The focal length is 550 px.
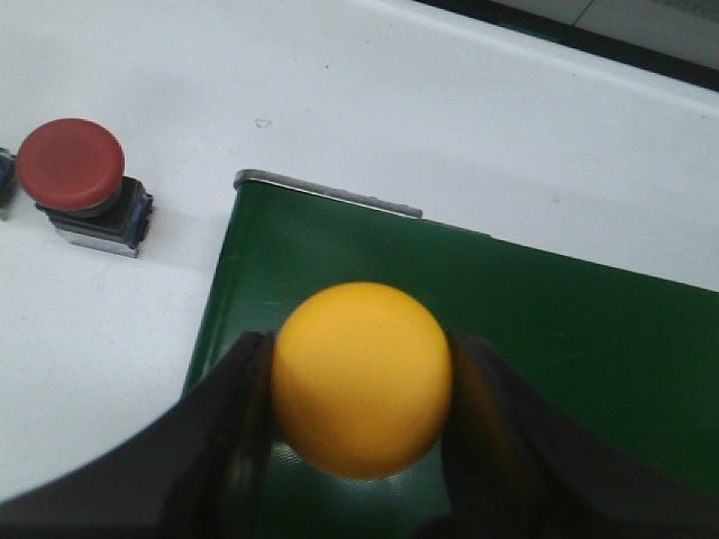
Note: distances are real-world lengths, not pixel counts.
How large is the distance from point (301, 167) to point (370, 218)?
0.092 m

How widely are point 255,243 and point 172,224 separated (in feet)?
0.284

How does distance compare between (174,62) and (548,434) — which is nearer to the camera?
(548,434)

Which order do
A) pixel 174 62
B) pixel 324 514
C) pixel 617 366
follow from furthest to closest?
pixel 174 62 > pixel 617 366 > pixel 324 514

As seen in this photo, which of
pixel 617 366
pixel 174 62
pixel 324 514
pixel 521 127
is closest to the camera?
pixel 324 514

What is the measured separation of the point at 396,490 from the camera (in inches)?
8.02

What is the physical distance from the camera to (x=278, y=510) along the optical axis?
0.637ft

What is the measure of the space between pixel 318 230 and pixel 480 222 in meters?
0.129

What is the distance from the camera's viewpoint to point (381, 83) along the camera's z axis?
1.118ft

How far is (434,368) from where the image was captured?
0.116 m

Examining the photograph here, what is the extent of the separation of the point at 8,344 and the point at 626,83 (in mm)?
397

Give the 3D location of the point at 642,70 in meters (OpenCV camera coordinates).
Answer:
(0.195, -0.121, 0.386)

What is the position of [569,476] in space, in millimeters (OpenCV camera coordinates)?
(26, 29, 70)

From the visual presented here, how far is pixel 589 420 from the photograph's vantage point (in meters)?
0.226

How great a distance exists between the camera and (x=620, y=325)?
0.794ft

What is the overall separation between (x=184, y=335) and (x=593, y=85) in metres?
0.304

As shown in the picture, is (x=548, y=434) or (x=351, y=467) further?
(x=351, y=467)

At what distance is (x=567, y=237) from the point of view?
33.0 centimetres

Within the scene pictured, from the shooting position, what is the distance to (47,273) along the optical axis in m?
0.270

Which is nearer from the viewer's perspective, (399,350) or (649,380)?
(399,350)

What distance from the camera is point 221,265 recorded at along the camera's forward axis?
8.72 inches

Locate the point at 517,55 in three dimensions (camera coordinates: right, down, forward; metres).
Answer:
(0.104, -0.126, 0.369)

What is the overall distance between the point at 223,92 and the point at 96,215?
0.116m
